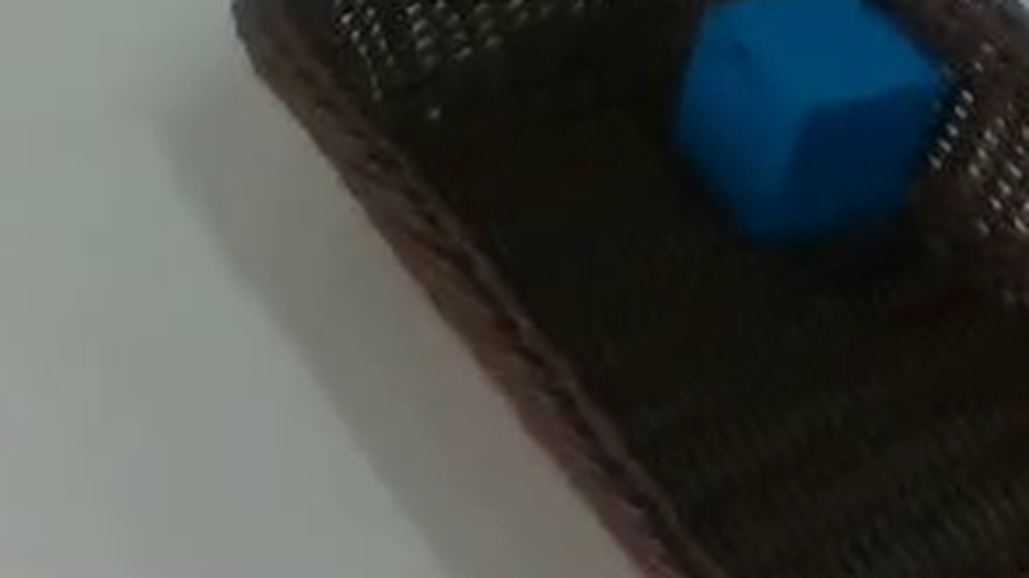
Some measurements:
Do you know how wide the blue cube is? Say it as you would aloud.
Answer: three inches
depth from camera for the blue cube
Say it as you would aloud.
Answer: twenty-three inches
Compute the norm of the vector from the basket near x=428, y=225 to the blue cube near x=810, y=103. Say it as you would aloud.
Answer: four inches
